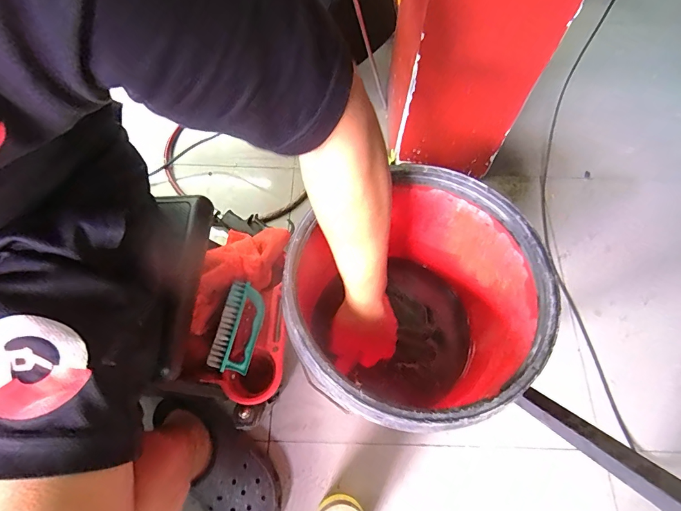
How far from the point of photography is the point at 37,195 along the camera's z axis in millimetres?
328

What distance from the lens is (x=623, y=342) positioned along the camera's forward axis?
799mm

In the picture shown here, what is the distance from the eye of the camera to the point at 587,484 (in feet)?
2.26

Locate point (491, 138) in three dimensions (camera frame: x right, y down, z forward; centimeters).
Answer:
(32.0, -24.8, 82.5)

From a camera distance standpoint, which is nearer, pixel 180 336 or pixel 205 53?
pixel 205 53

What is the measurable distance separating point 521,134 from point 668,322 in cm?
54.1

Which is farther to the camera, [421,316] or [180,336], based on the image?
[421,316]

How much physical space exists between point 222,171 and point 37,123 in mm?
735

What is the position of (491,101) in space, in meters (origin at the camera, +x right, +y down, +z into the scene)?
(0.284, -0.290, 0.733)

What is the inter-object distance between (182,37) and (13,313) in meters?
0.24

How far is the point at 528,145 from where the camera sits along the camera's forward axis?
0.99 m

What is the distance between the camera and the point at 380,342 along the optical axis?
52.6 cm

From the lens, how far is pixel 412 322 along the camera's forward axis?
66.1cm

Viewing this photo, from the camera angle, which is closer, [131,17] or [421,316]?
[131,17]

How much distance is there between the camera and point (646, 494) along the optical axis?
0.38 m

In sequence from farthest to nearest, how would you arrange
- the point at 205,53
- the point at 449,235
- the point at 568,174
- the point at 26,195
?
the point at 568,174 > the point at 449,235 > the point at 26,195 > the point at 205,53

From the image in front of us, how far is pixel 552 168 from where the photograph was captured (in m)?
1.00

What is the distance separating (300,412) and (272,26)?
2.117 ft

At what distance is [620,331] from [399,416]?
0.68 metres

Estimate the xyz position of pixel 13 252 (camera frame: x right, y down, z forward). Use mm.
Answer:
(-260, -2, 309)

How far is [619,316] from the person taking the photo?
0.82 metres

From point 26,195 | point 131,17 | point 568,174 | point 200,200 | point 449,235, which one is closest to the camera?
point 131,17

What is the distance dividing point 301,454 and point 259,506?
0.340ft
